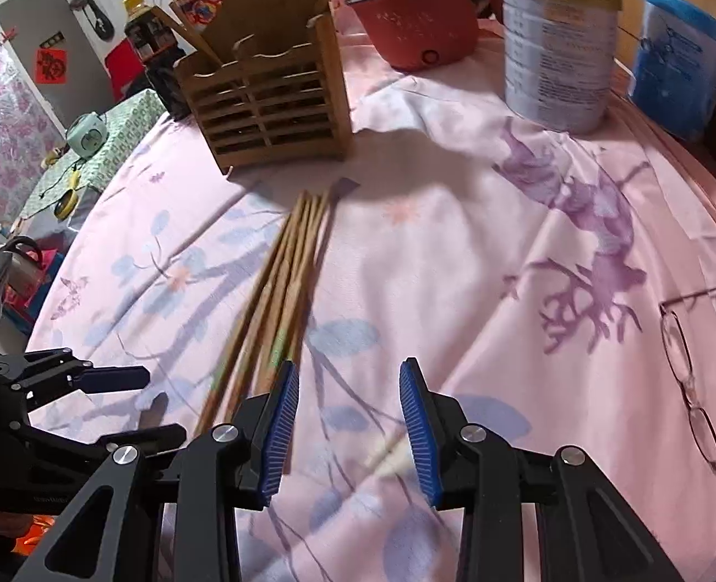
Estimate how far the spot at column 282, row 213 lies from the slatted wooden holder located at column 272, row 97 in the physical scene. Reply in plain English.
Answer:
The estimated distance from the spot at column 282, row 213 to the slatted wooden holder located at column 272, row 97 is 4.3 inches.
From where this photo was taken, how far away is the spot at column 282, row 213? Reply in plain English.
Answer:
Looking through the camera, the spot at column 282, row 213 is about 11.3 inches away.
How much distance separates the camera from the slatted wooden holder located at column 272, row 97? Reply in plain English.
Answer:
Seen from the camera, the slatted wooden holder located at column 272, row 97 lies at a depth of 10.2 inches.
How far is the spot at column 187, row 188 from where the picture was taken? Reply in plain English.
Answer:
Looking through the camera, the spot at column 187, row 188 is about 13.8 inches away.
